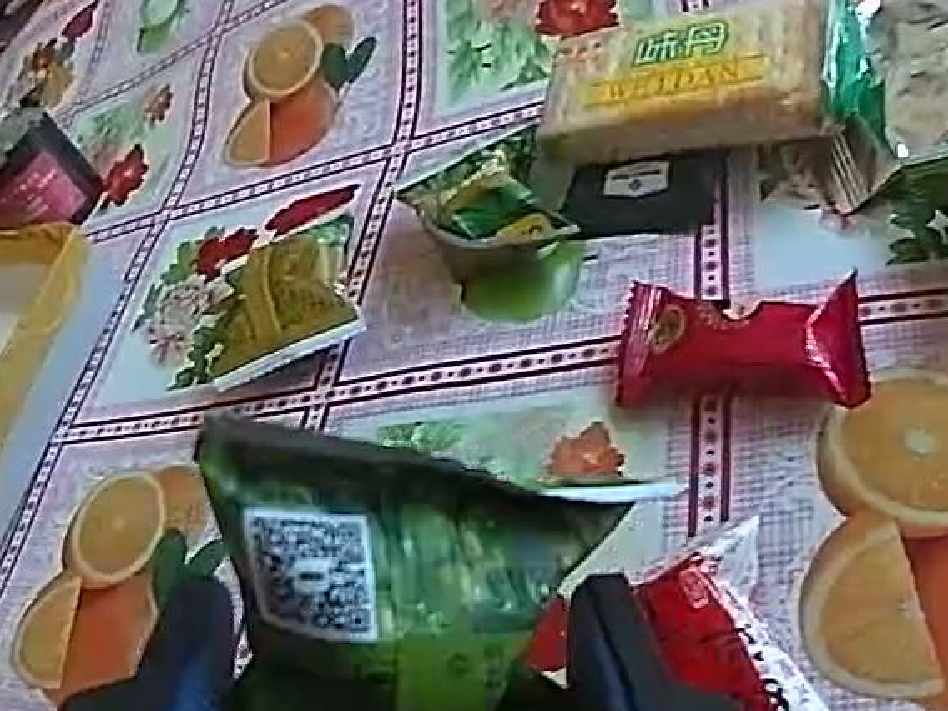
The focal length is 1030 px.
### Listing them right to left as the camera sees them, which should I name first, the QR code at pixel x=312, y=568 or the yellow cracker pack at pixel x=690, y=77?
The yellow cracker pack

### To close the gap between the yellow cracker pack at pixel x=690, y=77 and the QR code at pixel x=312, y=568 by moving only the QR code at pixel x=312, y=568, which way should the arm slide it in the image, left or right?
Right

